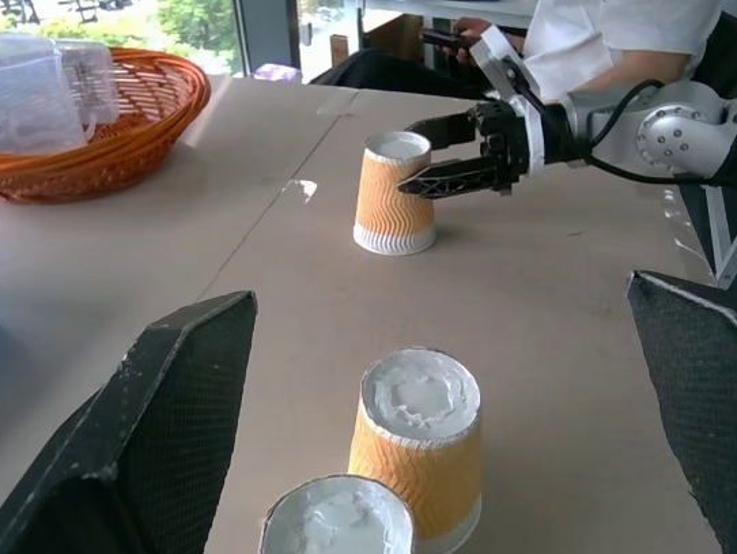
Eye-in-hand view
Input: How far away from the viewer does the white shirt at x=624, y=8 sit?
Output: 60.0 cm, roughly.
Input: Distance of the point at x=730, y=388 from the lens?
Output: It's roughly 6.9 cm from the lens.
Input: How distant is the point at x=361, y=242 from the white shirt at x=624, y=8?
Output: That's roughly 43.5 cm.
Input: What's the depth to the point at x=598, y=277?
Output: About 42.1 cm from the camera.
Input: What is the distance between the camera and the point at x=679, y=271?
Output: Depth: 42.3 cm.
